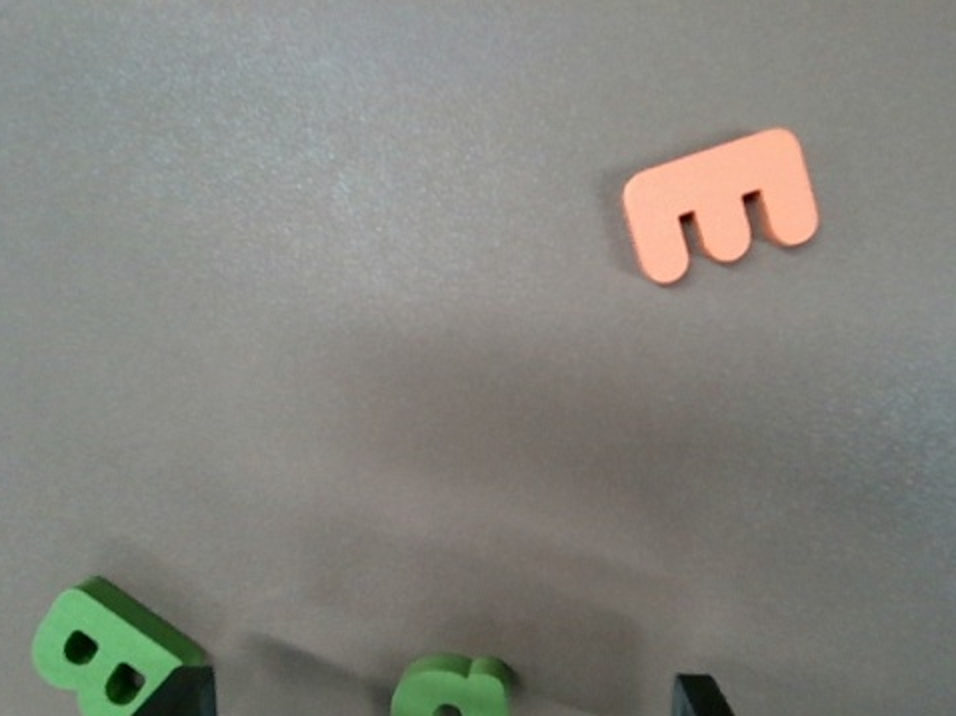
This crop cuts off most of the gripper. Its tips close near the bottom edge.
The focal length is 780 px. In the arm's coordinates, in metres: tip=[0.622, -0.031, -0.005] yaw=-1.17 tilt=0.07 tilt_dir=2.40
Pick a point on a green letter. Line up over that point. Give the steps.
Green letter: at (437, 683)
Going straight down, the gripper lands at: (445, 709)
Gap right in the image ≈ -0.001 m
Gap up in the image ≈ 0.009 m
Image right, in the arm's axes = (cos(yaw), sin(yaw)) = (cos(-1.17), sin(-1.17)) = (0.390, -0.921)
Image up, in the arm's axes = (-sin(yaw), cos(yaw)) = (0.921, 0.390)
Move = gap right × image right + gap up × image up = -0.001 × (0.390, -0.921) + 0.009 × (0.921, 0.390) = (0.008, 0.004) m
New position = tip + move = (0.622, -0.031) + (0.008, 0.004) = (0.630, -0.027) m
Distance to move = √(0.008² + 0.004²) = 0.009 m
Lined up to begin with (within 0.02 m)? 0.009 < 0.02, so yes
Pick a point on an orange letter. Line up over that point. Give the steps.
Orange letter: at (703, 187)
Going straight down, the gripper lands at: (445, 709)
Gap right in the image ≈ 0.050 m
Gap up in the image ≈ 0.105 m
Image right, in the arm's axes = (cos(yaw), sin(yaw)) = (cos(-1.17), sin(-1.17)) = (0.390, -0.921)
Image up, in the arm's axes = (-sin(yaw), cos(yaw)) = (0.921, 0.390)
Move = gap right × image right + gap up × image up = 0.050 × (0.390, -0.921) + 0.105 × (0.921, 0.390) = (0.116, -0.005) m
New position = tip + move = (0.622, -0.031) + (0.116, -0.005) = (0.738, -0.036) m
Distance to move = √(0.116² + (-0.005)²) = 0.116 m
Lined up to begin with (within 0.02 m)? 0.116 ≥ 0.02, so no
